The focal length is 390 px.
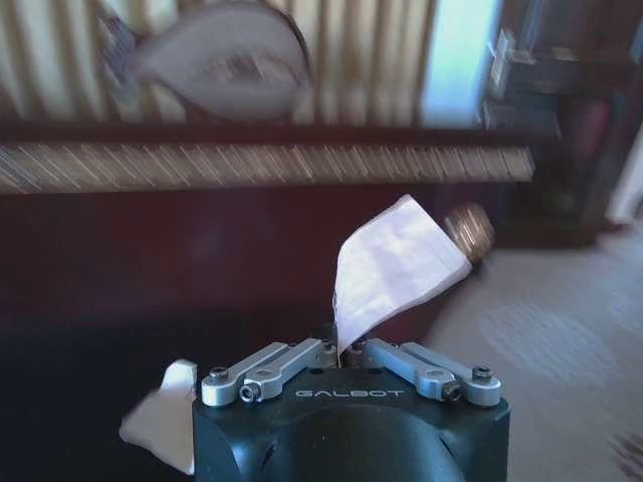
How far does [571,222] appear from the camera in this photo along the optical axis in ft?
6.56

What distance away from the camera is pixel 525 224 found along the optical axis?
6.497ft

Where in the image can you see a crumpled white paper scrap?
[396,261]

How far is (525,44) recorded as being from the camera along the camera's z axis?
1.52 metres
